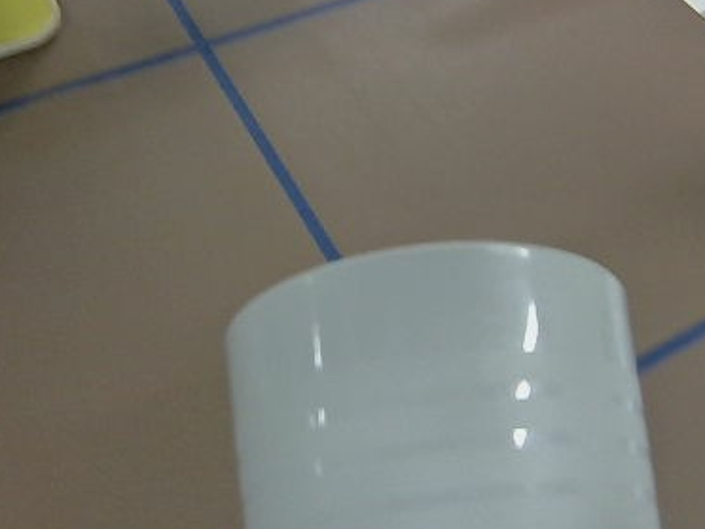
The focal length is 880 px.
At what distance from the camera does the point at 0,397 appear?
a) 197.6 centimetres b) 101.0 centimetres c) 51.6 centimetres
Answer:
c) 51.6 centimetres
Report the depth value at the point at 484,120.
a) 45.3 centimetres b) 63.9 centimetres c) 90.0 centimetres
Answer:
b) 63.9 centimetres
Please compare the point at 218,281 and the point at 444,95 and say which is nearer to the camera.
a) the point at 218,281 b) the point at 444,95
Answer:
a) the point at 218,281
